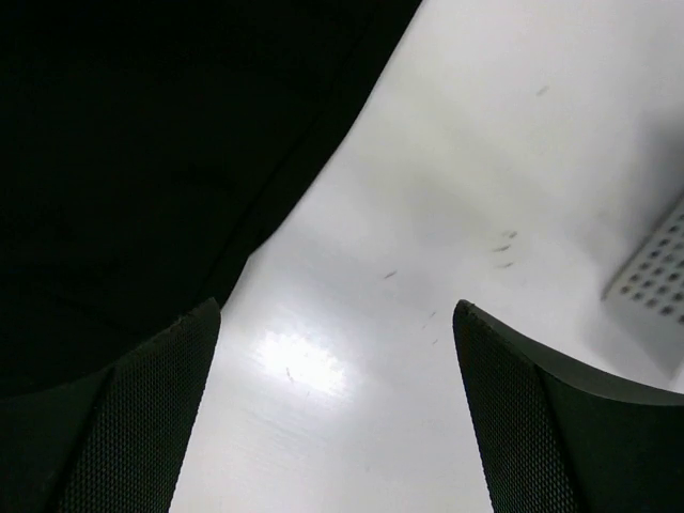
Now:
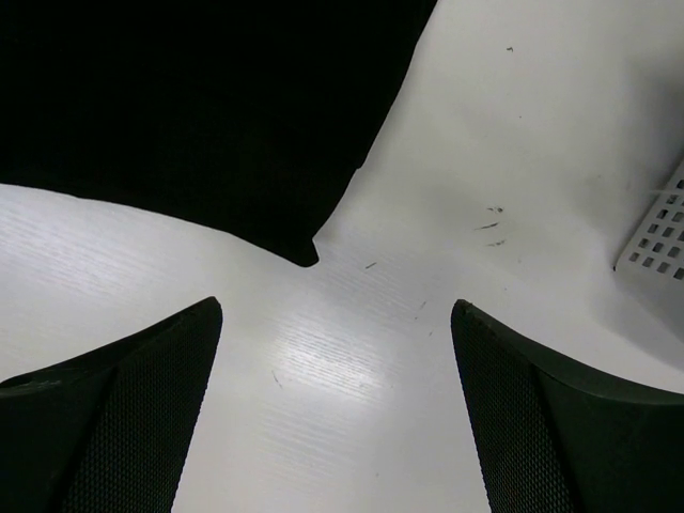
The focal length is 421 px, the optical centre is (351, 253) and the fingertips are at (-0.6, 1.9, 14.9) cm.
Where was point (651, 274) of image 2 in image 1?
[638, 307]
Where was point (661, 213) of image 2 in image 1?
[651, 254]
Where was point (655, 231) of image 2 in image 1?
[646, 269]
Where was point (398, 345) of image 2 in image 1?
[405, 350]
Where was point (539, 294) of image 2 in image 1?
[535, 315]
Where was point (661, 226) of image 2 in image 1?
[651, 265]
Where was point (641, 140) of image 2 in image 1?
[642, 187]
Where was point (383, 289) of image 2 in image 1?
[396, 298]
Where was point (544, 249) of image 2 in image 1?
[545, 275]
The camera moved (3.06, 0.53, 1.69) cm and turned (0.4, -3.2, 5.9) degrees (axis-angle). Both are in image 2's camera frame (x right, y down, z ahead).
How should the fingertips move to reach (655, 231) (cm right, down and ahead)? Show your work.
Same point in image 1: (646, 269)
Lens distortion: small
With the camera's turn undone = (646, 269) rotated by (-0.4, 3.2, -5.9) degrees = (683, 240)
Parallax in x = 683 - 655 = 28 px
Pixels from centre = 683 - 351 = 332 px
Depth = (focal length × move right - pixels from centre × move ahead) / parallax = (421 × 3.06 - 332 × 1.69) / 28 = (1288.26 - 561.08) / 28 = 727.18 / 28 = 26.0 cm
Right of the camera ≈ 19.1 cm
Down from the camera ≈ -1.4 cm
Offset = (right, down, depth) - fingertips = (19.1, -1.4, 26.0) - (-0.6, 1.9, 14.9) = (19.7, -3.3, 11.1) cm
Would closing now pinch that exact spot? no
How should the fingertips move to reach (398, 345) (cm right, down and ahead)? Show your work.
Same point in image 1: (405, 350)
Lens distortion: small
With the camera's turn undone = (405, 350) rotated by (-0.4, 3.2, -5.9) degrees = (439, 347)
Parallax in x = 439 - 398 = 41 px
Pixels from centre = 439 - 351 = 88 px
Depth = (focal length × move right - pixels from centre × move ahead) / parallax = (421 × 3.06 - 88 × 1.69) / 41 = (1288.26 - 148.72) / 41 = 1139.54 / 41 = 27.8 cm
Right of the camera = (x - centre x) × depth / focal length = (398 - 351) × 27.8 / 421 = 3.1 cm
Down from the camera = (y - centre y) × depth / focal length = (345 - 253) × 27.8 / 421 = 6.1 cm
Offset = (right, down, depth) - fingertips = (3.1, 6.1, 27.8) - (-0.6, 1.9, 14.9) = (3.7, 4.2, 12.9) cm
Would closing now pinch that exact spot? no
